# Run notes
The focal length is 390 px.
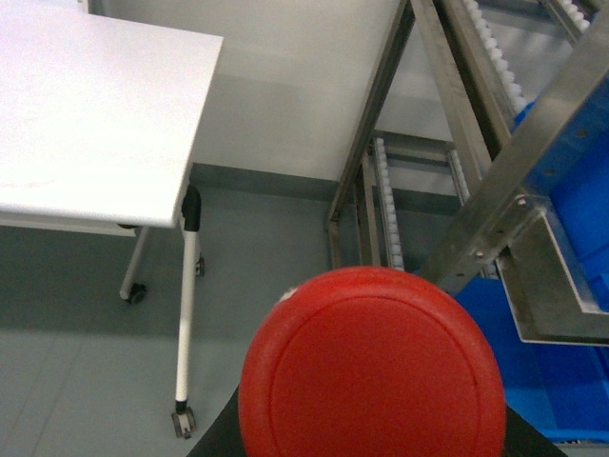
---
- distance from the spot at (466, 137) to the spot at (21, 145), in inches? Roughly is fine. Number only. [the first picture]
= 23
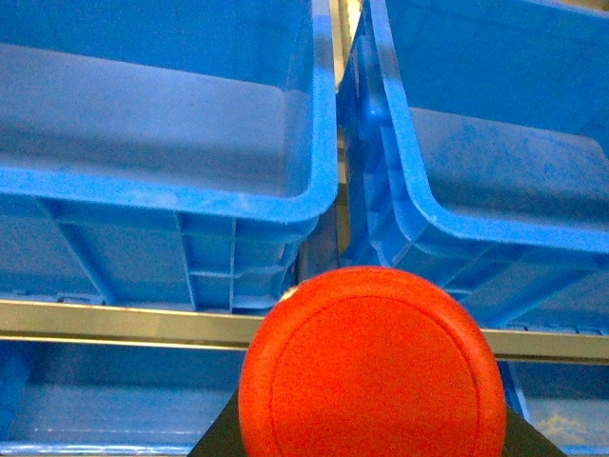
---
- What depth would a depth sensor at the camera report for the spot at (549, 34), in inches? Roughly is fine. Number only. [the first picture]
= 42
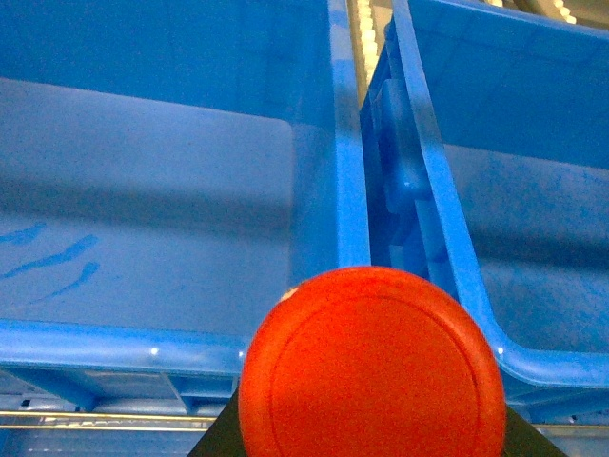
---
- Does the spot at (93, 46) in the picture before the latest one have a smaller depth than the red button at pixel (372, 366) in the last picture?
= no
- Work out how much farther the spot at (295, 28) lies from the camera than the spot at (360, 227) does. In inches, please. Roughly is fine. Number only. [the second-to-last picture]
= 3
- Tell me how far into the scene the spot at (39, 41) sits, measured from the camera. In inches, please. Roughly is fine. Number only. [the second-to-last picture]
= 17
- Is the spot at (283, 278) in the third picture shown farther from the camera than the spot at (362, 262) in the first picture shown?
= no
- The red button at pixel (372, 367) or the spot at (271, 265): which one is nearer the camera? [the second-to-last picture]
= red button at pixel (372, 367)
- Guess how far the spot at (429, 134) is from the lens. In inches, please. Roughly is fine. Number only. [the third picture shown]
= 9
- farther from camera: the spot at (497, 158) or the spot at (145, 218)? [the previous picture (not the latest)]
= spot at (497, 158)
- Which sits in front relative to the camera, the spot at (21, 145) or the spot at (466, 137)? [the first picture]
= spot at (21, 145)
